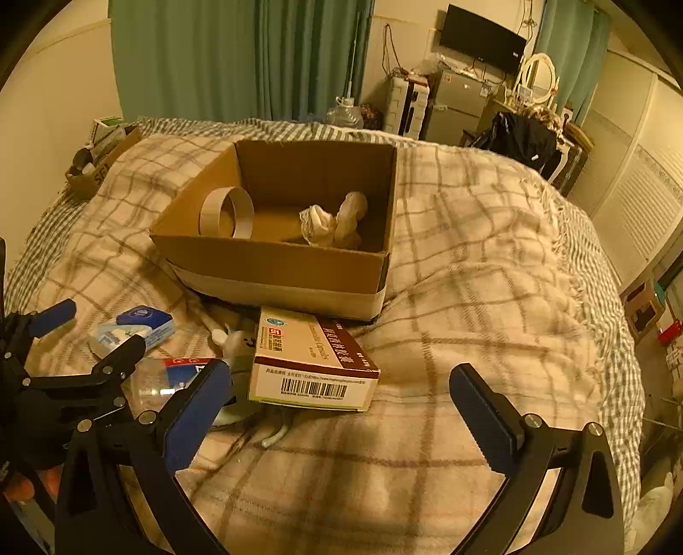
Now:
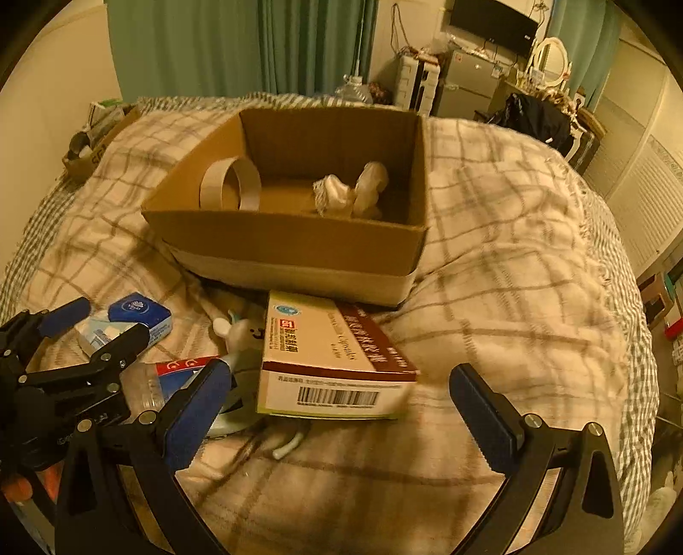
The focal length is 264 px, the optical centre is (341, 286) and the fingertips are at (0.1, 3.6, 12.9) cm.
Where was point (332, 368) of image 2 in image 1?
[309, 364]
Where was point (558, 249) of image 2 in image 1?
[527, 266]
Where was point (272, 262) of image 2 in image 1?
[262, 282]
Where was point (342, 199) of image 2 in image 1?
[325, 226]
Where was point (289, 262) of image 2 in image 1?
[277, 283]
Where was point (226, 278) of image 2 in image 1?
[223, 295]
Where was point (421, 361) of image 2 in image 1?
[386, 365]
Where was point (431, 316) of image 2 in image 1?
[400, 329]
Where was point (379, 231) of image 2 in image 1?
[350, 257]
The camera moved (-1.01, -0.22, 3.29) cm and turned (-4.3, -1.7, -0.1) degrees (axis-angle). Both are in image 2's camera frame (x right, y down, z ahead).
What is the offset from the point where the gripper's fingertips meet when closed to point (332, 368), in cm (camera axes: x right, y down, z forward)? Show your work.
Match in image 1: (309, 364)
Lens distortion: small
With the camera's turn undone = (309, 364) rotated by (4.3, 1.7, 0.1) degrees = (317, 343)
Shift in y = 343 - 368 = -25 px
Pixels from centre = 343 - 286 = 57 px
Depth = (focal length * move down - pixels from centre * move ahead) / shift = (264 * (-0.22) - 57 * 3.29) / (-25) = (-58.08 - 187.53) / (-25) = -245.61 / (-25) = 9.8 cm
Right of the camera = (x - centre x) * depth / focal length = (332 - 341) * 9.8 / 264 = -0.3 cm
Down from the camera = (y - centre y) * depth / focal length = (368 - 286) * 9.8 / 264 = 3.0 cm
From the fingertips = (right, down, depth) - fingertips = (-0.3, 3.0, 9.8) - (0.1, 3.6, 12.9) = (-0.4, -0.6, -3.1) cm
Would the fingertips close on that exact spot? maybe
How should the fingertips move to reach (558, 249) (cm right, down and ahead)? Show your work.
Match in image 1: (527, 266)
Lens distortion: too large to triangulate
Depth by eye: about 21.4 cm
Right of the camera: about 23.9 cm
Down from the camera: about -4.0 cm
From the fingertips = (right, down, depth) - fingertips = (23.9, -4.0, 21.4) - (0.1, 3.6, 12.9) = (23.8, -7.6, 8.5) cm
Would the fingertips close on that exact spot? no
